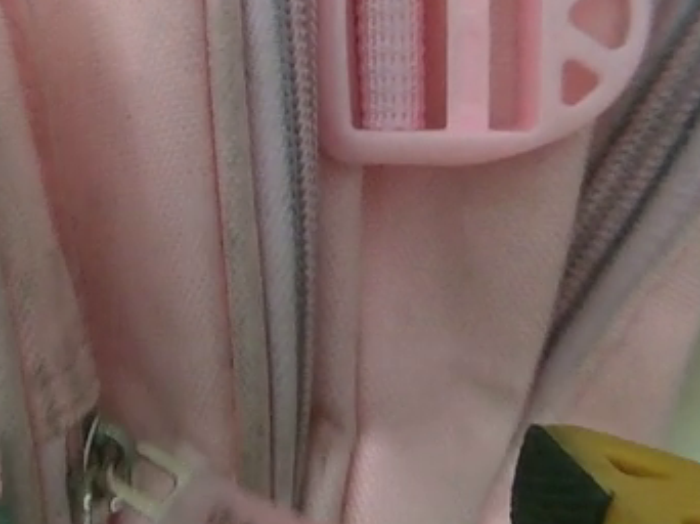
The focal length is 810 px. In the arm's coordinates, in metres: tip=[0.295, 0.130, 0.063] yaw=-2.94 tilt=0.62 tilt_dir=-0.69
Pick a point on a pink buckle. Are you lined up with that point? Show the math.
Pink buckle: pixel (504, 35)
Where the gripper would land if lowered straight down: (305, 419)
Offset right in the picture ~ 0.027 m
Offset up in the picture ~ 0.051 m
Picture right, in the arm's axes = (cos(yaw), sin(yaw)) = (cos(-2.94), sin(-2.94)) = (-0.980, -0.200)
Picture up, in the arm's axes = (-sin(yaw), cos(yaw)) = (0.200, -0.980)
Move = offset right * picture right + offset up * picture up = 0.027 * (-0.980, -0.200) + 0.051 * (0.200, -0.980) = (-0.016, -0.055) m
Goal = tip + move = (0.295, 0.130) + (-0.016, -0.055) = (0.279, 0.075) m
Length of the move = sqrt((-0.016)**2 + (-0.055)**2) = 0.057 m
Lined up (within 0.02 m)? 0.057 >= 0.02, so no
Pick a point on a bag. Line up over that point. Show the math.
Bag: pixel (117, 76)
Where the gripper would land if lowered straight down: (305, 419)
Offset right in the picture ~ -0.022 m
Offset up in the picture ~ 0.046 m
Picture right, in the arm's axes = (cos(yaw), sin(yaw)) = (cos(-2.94), sin(-2.94)) = (-0.980, -0.200)
Picture up, in the arm's axes = (-sin(yaw), cos(yaw)) = (0.200, -0.980)
Move = offset right * picture right + offset up * picture up = -0.022 * (-0.980, -0.200) + 0.046 * (0.200, -0.980) = (0.031, -0.041) m
Goal = tip + move = (0.295, 0.130) + (0.031, -0.041) = (0.326, 0.089) m
Length of the move = sqrt(0.031**2 + (-0.041)**2) = 0.051 m
Already lined up (within 0.02 m)? 0.051 >= 0.02, so no
